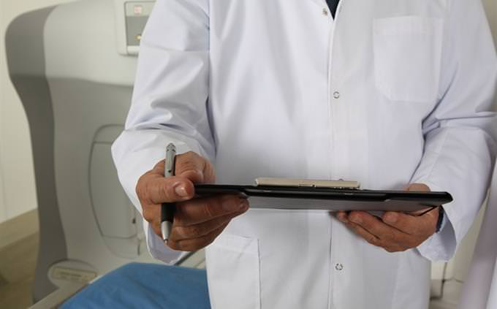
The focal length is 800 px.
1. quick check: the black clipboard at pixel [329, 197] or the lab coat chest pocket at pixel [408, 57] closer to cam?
the black clipboard
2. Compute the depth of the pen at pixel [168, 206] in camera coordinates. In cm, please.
103.2 cm
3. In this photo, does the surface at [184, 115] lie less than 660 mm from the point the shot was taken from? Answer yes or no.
no
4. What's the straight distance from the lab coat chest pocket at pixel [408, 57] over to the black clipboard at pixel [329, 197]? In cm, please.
43.9 cm
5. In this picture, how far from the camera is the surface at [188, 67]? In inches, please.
50.8 in
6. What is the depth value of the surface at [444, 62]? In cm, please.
136.7 cm
